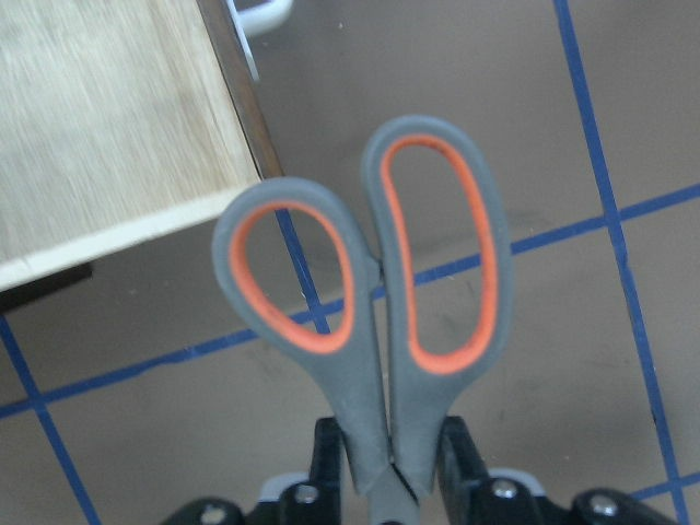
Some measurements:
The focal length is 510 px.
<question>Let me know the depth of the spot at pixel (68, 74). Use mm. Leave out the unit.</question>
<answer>250</answer>
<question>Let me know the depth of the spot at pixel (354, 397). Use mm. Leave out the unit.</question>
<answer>139</answer>
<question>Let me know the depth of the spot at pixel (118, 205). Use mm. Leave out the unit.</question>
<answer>260</answer>
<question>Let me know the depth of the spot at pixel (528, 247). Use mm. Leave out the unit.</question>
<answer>382</answer>
